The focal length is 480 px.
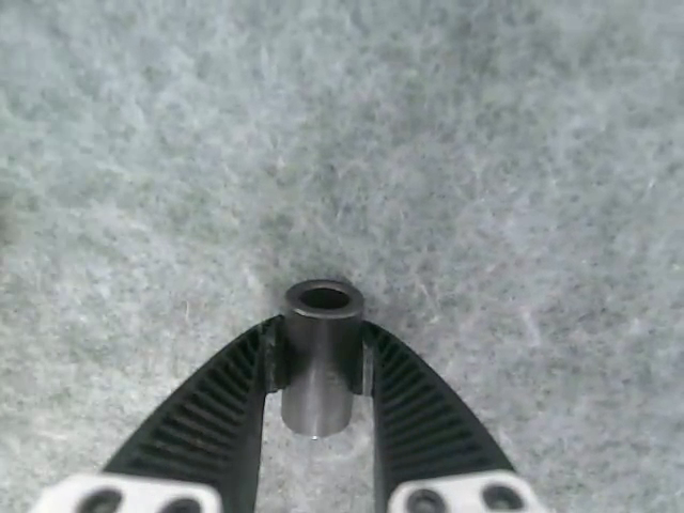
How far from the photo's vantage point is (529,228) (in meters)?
0.115

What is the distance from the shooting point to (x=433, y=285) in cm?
12.0

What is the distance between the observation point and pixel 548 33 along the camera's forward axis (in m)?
0.102

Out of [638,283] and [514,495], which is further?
[638,283]

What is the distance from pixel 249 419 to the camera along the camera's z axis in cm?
9.5

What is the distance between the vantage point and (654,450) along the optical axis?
134 mm

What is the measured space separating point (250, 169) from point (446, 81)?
48 mm

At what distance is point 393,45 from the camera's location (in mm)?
104

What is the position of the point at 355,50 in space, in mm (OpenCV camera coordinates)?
(1, -44, 104)

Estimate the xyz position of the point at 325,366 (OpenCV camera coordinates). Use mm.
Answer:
(-6, 25, 110)

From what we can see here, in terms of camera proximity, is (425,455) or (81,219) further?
(81,219)

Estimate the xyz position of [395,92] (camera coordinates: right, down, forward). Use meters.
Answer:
(0.010, -0.036, 0.107)

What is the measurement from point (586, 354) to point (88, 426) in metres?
0.137

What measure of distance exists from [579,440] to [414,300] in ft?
0.206

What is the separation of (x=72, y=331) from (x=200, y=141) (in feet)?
0.205

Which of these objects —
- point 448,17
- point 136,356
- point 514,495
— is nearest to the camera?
point 514,495

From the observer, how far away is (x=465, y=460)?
0.083m

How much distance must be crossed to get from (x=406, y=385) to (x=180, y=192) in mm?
69

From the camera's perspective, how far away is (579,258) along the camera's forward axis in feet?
0.385

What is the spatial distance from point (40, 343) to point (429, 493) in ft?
0.362

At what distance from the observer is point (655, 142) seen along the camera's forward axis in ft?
0.357

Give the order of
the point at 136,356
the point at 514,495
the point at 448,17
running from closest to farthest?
the point at 514,495 → the point at 448,17 → the point at 136,356

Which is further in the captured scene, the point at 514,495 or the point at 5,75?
the point at 5,75
